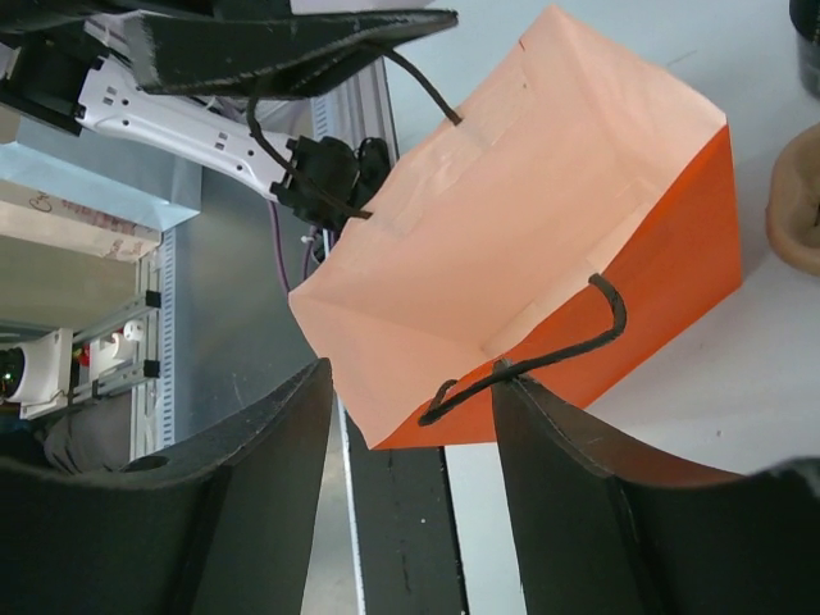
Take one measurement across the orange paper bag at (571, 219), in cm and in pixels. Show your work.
Physical span ≈ 21.1 cm
Edges: (363, 434), (696, 92)
Apparent span = √((696 − 363)² + (434 − 92)²) = 477 px
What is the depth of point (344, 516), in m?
0.567
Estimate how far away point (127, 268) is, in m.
0.966
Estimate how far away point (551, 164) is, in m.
0.311
